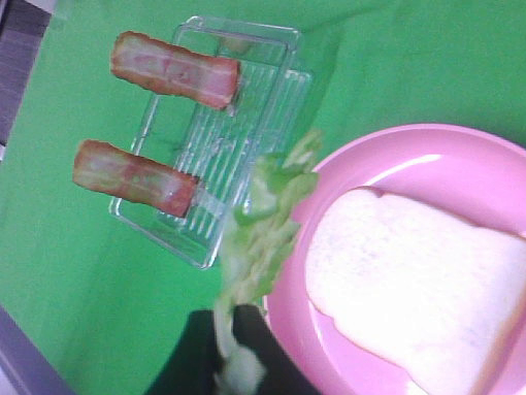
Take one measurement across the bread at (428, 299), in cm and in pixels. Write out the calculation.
True span ≈ 13.8 cm
Opposite edges: (309, 245), (509, 336)
Span in the image = √((509 - 309)² + (336 - 245)²) = 220 px
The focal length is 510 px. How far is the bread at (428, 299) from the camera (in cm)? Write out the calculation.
Depth = focal length · true span / span in the image = 510 · 13.8 / 220 = 32.0 cm
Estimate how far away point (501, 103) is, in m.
0.330
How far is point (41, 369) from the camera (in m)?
1.359
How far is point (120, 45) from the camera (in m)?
0.448
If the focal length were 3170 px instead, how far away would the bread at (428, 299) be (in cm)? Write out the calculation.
Depth = focal length · true span / span in the image = 3170 · 13.8 / 220 = 198.8 cm
